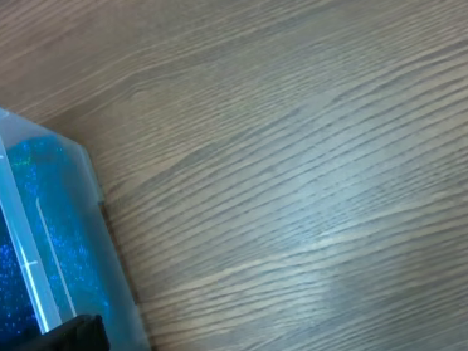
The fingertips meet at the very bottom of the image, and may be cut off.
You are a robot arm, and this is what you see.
forward distance from the fingertips along the tool axis to the container at (9, 223)	6.6 inches
left/right shift for the container at (9, 223)	left 7.7 inches
